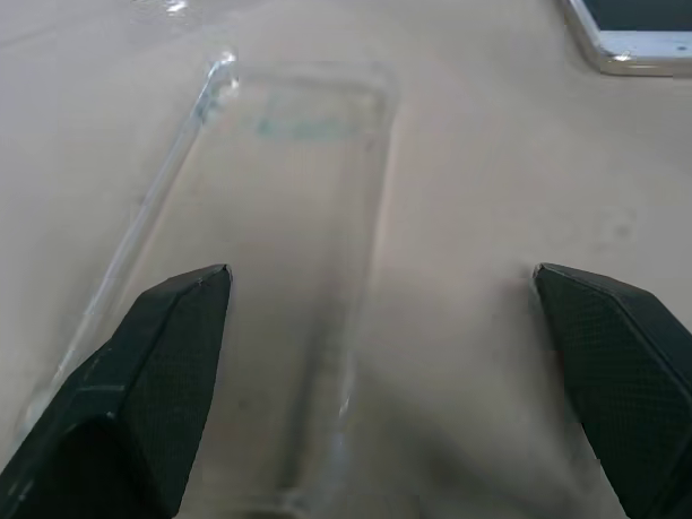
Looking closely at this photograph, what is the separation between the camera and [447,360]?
96mm

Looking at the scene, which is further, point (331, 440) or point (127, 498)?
point (331, 440)

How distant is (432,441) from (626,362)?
0.038 meters

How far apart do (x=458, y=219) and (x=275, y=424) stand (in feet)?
0.221

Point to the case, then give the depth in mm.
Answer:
[155, 205], 121 mm

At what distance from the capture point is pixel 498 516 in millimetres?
78

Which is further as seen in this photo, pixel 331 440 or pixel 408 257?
pixel 408 257

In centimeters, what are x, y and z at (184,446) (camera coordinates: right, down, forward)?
(-2.6, 3.0, 7.1)

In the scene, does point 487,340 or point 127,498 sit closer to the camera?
point 127,498

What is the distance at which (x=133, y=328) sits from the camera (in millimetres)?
66

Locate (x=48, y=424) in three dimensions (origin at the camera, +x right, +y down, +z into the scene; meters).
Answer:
(-0.037, 0.020, 0.054)

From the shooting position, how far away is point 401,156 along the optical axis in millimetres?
130

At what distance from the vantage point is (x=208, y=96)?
14.8cm

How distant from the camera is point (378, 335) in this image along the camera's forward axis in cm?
9.9

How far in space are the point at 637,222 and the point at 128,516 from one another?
127 mm

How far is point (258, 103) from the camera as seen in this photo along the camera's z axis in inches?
5.72

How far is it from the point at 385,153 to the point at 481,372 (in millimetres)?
69

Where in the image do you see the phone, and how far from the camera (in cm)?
[637, 28], 16.5 cm

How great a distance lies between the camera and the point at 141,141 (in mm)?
135
